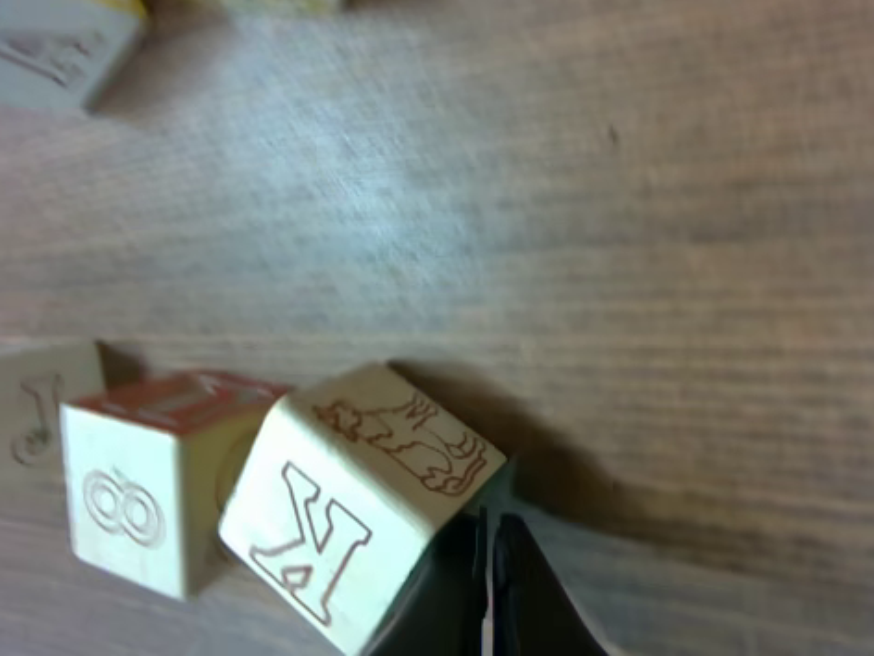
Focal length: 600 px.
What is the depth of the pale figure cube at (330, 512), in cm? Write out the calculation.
Real size: about 3.7 cm
Endpoints: (272, 589), (420, 394)
Apparent size = sqrt((420 - 272)^2 + (589 - 394)^2) = 245 px
Depth = focal length * real size / apparent size = 600 * 3.7 / 245 = 9.1 cm
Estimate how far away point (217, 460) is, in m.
0.10
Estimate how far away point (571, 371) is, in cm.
9.8
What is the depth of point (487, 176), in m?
0.10
